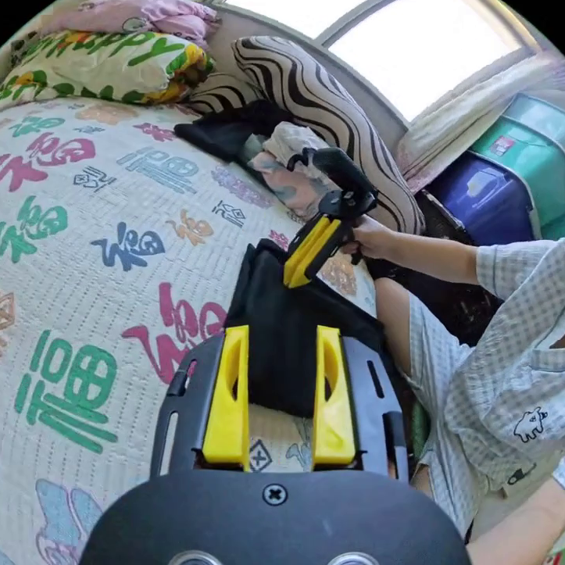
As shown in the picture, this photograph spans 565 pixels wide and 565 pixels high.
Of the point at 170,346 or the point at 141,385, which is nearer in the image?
the point at 141,385

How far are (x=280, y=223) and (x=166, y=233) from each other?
0.267 metres

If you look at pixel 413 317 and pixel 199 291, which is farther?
pixel 413 317

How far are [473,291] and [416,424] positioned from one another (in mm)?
718

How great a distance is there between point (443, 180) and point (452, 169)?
0.282 ft

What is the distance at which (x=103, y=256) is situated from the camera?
0.642 ft

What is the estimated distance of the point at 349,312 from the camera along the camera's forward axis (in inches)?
16.03

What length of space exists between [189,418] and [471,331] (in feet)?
3.913

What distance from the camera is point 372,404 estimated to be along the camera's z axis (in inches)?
2.68

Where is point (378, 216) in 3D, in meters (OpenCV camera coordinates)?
(0.293, -0.213, 0.636)

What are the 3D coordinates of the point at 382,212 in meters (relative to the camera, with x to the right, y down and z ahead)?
(0.305, -0.226, 0.631)

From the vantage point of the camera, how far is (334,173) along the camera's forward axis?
0.301 meters

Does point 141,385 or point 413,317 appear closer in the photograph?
point 141,385

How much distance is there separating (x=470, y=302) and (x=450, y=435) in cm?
72.4

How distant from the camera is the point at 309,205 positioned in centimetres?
58.5

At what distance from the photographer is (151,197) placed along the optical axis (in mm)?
293

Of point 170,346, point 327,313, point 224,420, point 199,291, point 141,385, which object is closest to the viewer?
point 224,420

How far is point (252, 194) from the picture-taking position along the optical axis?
1.598ft

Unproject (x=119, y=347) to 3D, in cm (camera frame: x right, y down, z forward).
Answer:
(-15.0, 5.3, 16.2)

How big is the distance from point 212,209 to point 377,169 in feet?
1.742

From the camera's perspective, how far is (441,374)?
0.452 m

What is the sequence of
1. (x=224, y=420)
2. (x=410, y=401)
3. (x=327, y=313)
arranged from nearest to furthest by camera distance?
(x=224, y=420) < (x=327, y=313) < (x=410, y=401)

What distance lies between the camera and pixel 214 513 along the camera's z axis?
0.100 feet
